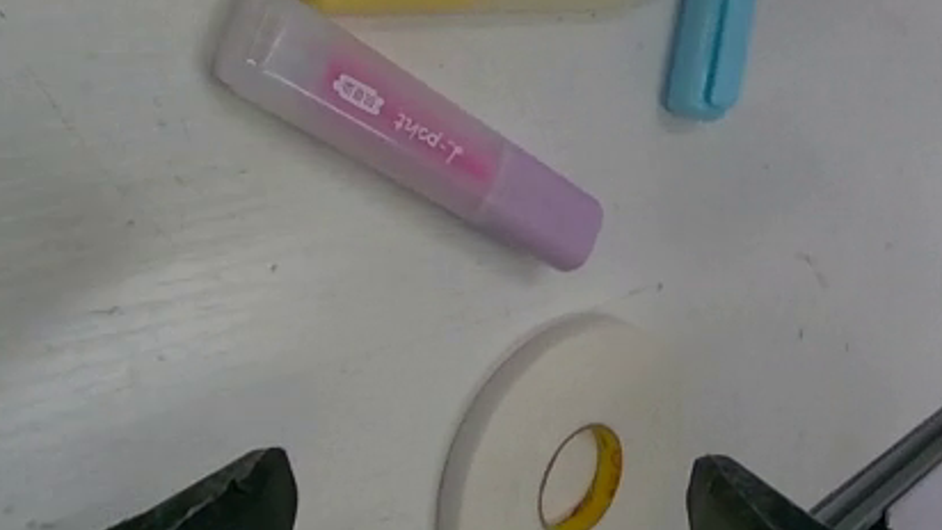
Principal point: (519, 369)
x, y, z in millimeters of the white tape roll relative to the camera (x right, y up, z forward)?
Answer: (22, -3, 292)
